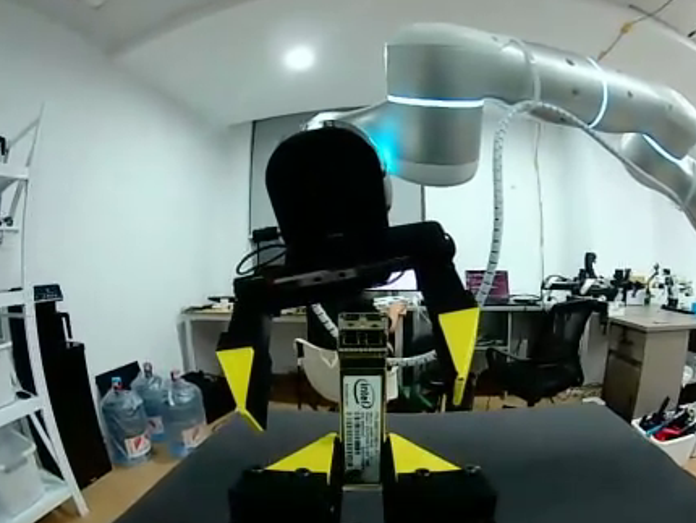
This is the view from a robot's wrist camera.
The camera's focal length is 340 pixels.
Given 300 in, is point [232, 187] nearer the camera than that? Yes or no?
yes
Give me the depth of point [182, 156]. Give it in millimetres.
Estimated at 2606 mm.
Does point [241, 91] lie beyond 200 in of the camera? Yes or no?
no
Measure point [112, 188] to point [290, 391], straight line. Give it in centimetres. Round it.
Looks like 218 cm.
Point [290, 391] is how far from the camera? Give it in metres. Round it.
It's 2.79 m away.
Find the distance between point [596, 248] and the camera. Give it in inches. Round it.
It's 98 in away.
